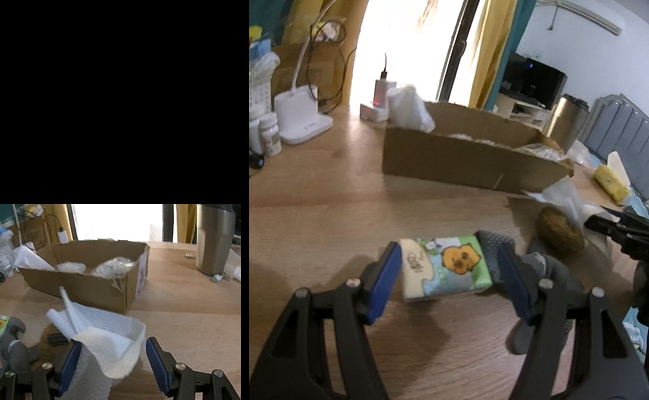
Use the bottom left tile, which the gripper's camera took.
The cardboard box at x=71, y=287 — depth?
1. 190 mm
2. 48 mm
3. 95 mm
1. 190 mm

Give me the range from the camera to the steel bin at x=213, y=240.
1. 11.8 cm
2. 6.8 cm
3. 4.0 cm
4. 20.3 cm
4. 20.3 cm

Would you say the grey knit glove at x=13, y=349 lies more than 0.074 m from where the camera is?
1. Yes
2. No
1. Yes

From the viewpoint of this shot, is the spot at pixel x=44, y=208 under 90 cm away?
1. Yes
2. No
1. Yes

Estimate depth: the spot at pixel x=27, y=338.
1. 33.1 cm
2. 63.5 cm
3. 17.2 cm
3. 17.2 cm

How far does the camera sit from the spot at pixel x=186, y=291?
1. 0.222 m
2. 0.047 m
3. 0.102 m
1. 0.222 m

